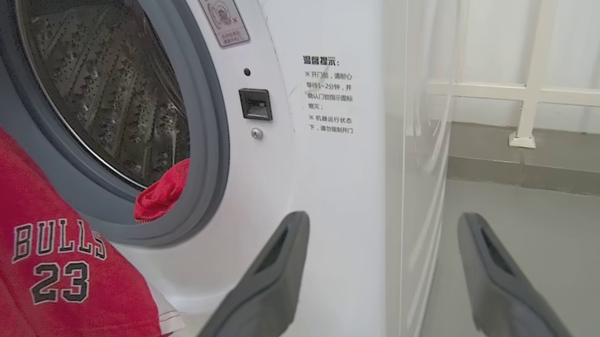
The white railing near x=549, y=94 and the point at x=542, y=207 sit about 35 cm from each other.
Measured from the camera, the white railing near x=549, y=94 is 99 cm away.
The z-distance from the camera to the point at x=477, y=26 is 108 cm.
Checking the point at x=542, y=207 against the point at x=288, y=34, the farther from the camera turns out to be the point at x=542, y=207.
